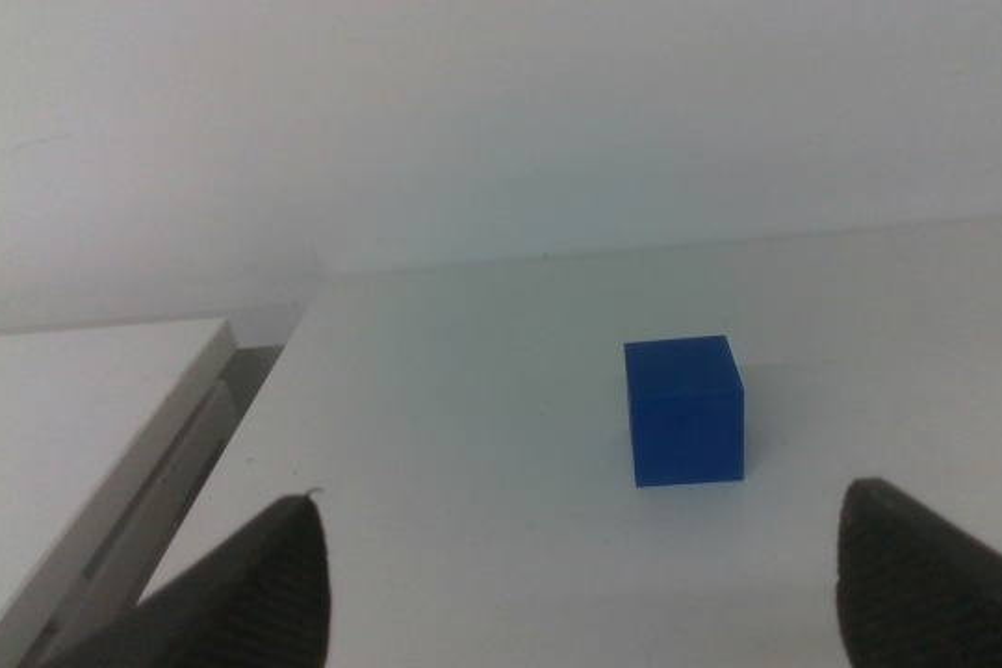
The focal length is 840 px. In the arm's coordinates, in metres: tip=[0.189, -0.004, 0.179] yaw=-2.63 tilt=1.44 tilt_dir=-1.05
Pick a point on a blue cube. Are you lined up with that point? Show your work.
Blue cube: at (683, 409)
Where the gripper would land if it went straight down: below the image
Gap right in the image ≈ 0.044 m
Gap up in the image ≈ 0.220 m
Image right, in the arm's axes = (cos(yaw), sin(yaw)) = (cos(-2.63), sin(-2.63)) = (-0.872, -0.490)
Image up, in the arm's axes = (-sin(yaw), cos(yaw)) = (0.490, -0.872)
Move = gap right × image right + gap up × image up = 0.044 × (-0.872, -0.490) + 0.220 × (0.490, -0.872) = (0.069, -0.213) m
New position = tip + move = (0.189, -0.004) + (0.069, -0.213) = (0.258, -0.217) m
Length of the move = √(0.069² + (-0.213)²) = 0.224 m
Lined up (within 0.02 m)? 0.224 ≥ 0.02, so no
